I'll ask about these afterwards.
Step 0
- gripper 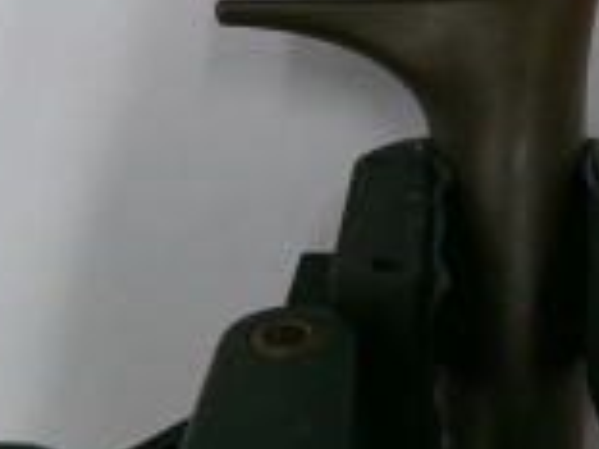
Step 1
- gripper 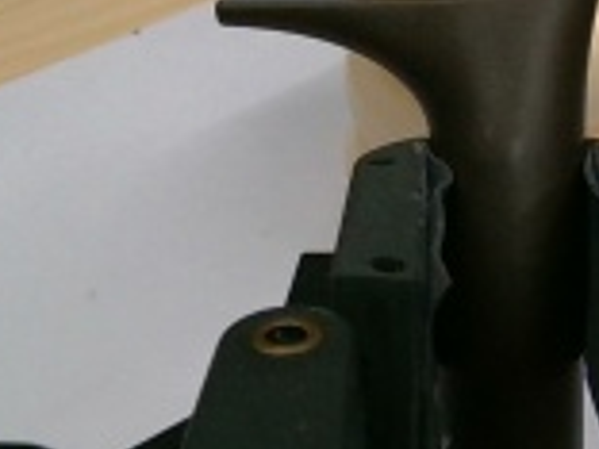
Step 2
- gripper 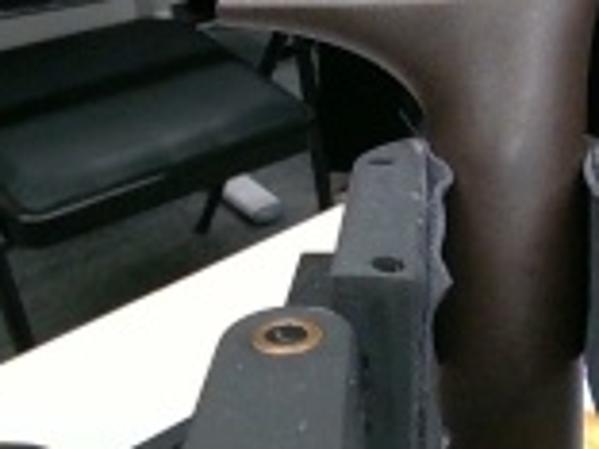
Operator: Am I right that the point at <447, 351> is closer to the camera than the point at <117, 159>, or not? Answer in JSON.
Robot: {"estimate": true}
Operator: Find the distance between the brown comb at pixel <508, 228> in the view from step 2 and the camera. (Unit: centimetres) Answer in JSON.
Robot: {"estimate_cm": 9.7}
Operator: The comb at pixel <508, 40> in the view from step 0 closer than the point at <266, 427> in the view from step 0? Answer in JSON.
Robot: {"estimate": false}
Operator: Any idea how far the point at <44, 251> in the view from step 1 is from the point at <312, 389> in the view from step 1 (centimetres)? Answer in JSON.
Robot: {"estimate_cm": 21.2}
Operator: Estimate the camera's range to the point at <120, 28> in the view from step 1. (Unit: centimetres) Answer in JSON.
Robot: {"estimate_cm": 38.7}
